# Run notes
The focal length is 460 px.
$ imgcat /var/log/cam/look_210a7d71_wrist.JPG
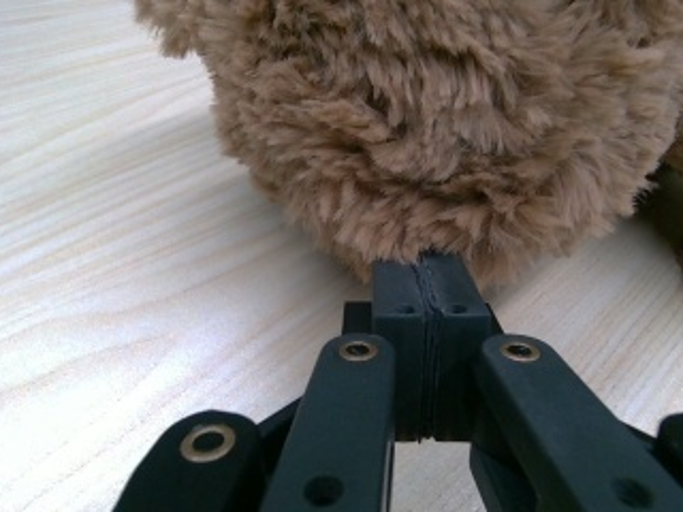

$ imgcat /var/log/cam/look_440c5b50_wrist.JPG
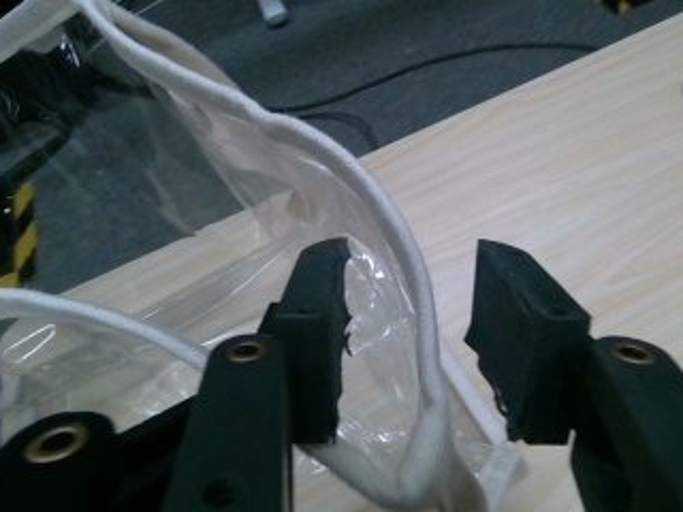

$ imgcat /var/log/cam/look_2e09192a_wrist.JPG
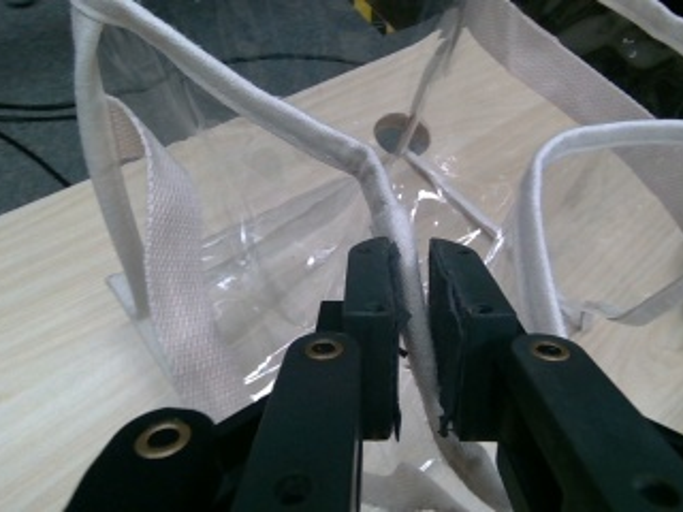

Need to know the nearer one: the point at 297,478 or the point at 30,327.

The point at 297,478.

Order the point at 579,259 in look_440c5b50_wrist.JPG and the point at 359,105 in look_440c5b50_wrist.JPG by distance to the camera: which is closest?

The point at 579,259 in look_440c5b50_wrist.JPG.

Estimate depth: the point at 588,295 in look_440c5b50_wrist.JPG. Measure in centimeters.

27.5 centimeters.

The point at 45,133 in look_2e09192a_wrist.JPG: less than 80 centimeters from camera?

No.

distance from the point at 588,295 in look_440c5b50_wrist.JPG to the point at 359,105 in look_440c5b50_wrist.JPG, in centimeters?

111.2 centimeters.

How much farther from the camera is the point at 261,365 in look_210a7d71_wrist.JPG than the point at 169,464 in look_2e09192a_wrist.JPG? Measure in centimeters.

7.8 centimeters.

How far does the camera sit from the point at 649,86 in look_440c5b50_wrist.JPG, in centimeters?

34.2 centimeters.

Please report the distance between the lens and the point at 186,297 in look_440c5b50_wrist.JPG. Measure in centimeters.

32.8 centimeters.

